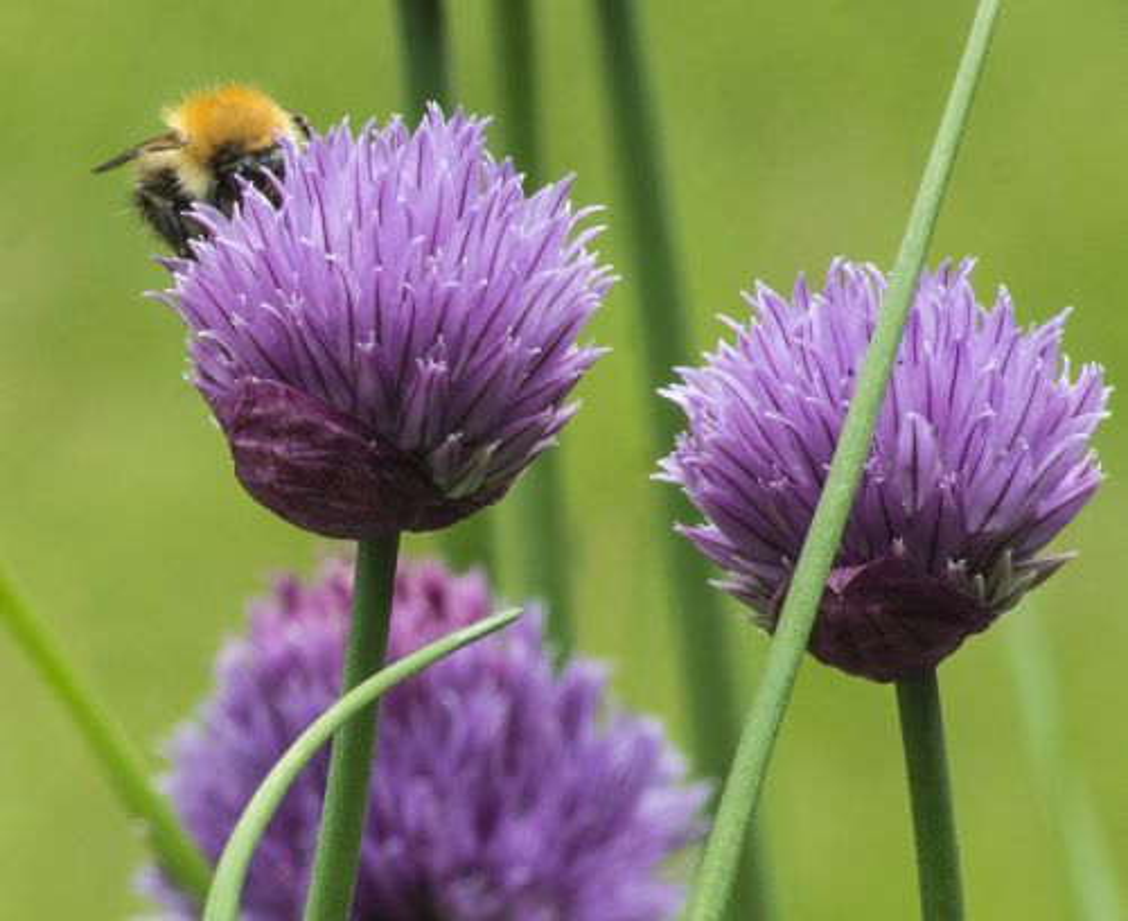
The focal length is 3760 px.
<question>Please determine how far apart pixel column 1054, row 768 and the bumblebee at column 208, row 159 are. In metres, please. Leave out the unit.</question>
<answer>0.070</answer>
<question>Please give distance of pixel column 459, row 547 from pixel column 402, row 463. In metres, please. Leave out the unit.</question>
<answer>0.099</answer>
<question>depth from camera for the bumblebee
In metres, please. Leave out the unit.</question>
<answer>0.244</answer>
